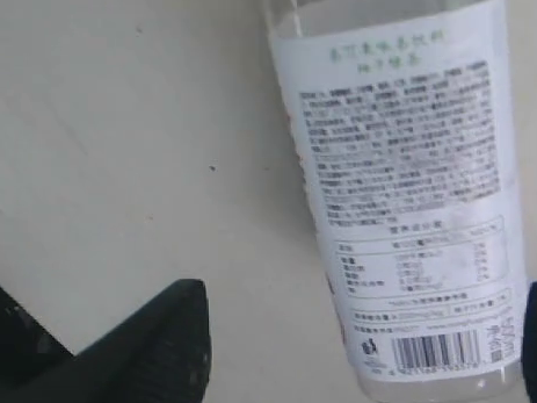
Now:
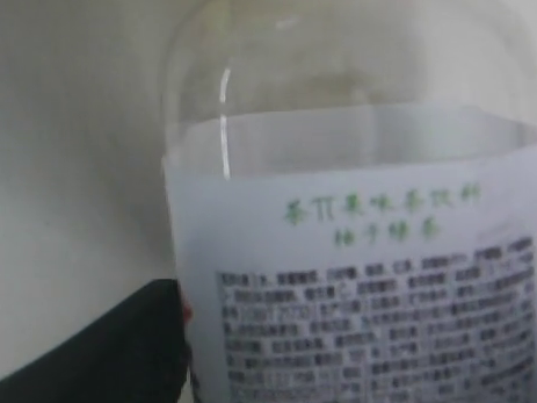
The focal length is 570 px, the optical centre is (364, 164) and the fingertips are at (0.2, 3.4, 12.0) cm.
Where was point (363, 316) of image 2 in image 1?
[379, 112]
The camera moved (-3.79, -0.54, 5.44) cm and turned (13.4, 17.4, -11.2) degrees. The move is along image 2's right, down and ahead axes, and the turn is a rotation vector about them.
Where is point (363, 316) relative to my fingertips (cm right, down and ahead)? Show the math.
Same point in image 1: (379, 112)
Lens distortion: small
Corrected for the turn = (379, 112) rotated by (-13.4, -17.4, 11.2) degrees = (199, 233)
Parallax in x = 199 − 363 = -164 px
Pixels from centre = 199 − 364 = -165 px
Depth = (focal length × move right − pixels from centre × move ahead) ÷ parallax = (570 × (-3.79) − (-165) × 5.44) ÷ (-164) = (-2160.3 − (-897.6)) ÷ (-164) = -1262.7 ÷ (-164) = 7.7 cm
Right of the camera = (x − centre x) × depth ÷ focal length = (363 − 364) × 7.7 ÷ 570 = 0.0 cm
Down from the camera = (y − centre y) × depth ÷ focal length = (316 − 164) × 7.7 ÷ 570 = 2.1 cm
Offset = (right, down, depth) − fingertips = (0.0, 2.1, 7.7) − (0.2, 3.4, 12.0) = (-0.2, -1.3, -4.3) cm
Is that point where the fingertips would close? no
